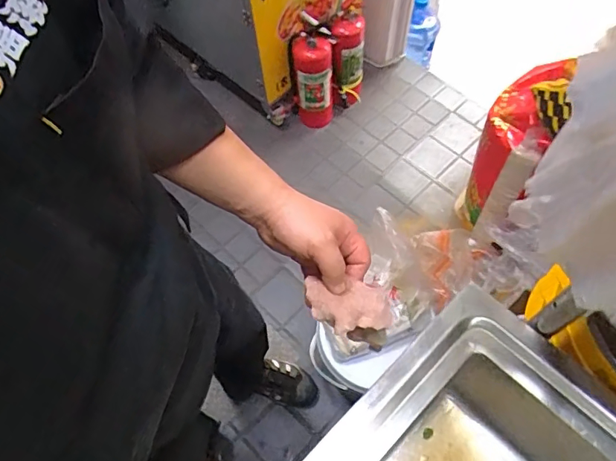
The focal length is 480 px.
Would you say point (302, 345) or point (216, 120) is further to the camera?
point (302, 345)

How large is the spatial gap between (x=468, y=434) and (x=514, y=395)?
194 mm

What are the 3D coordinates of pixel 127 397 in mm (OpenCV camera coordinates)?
(-119, 110, 319)

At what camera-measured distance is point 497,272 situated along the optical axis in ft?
3.85

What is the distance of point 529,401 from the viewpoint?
2.196ft

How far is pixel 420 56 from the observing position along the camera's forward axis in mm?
2210

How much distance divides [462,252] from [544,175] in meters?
1.08

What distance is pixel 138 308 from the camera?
0.34 m

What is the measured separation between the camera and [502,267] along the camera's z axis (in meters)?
1.16

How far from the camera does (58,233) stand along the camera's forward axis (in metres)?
0.26

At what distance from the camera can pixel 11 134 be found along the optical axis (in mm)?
227

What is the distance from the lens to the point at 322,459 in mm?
627

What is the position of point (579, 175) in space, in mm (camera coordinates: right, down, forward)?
(216, -44, 385)

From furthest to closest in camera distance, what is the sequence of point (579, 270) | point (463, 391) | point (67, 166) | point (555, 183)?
point (463, 391) → point (579, 270) → point (555, 183) → point (67, 166)

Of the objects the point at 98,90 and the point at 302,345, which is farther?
the point at 302,345

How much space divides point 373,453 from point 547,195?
0.42m

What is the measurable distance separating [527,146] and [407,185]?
2.108ft

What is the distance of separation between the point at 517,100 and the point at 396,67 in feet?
2.74

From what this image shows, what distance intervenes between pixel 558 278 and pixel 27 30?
0.81 meters

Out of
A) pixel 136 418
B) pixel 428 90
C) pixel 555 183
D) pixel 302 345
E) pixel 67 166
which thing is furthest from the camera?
pixel 428 90

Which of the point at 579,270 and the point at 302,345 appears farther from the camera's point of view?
the point at 302,345

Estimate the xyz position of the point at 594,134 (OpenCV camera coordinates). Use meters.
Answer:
(0.214, -0.071, 0.360)

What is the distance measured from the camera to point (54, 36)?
0.24 metres
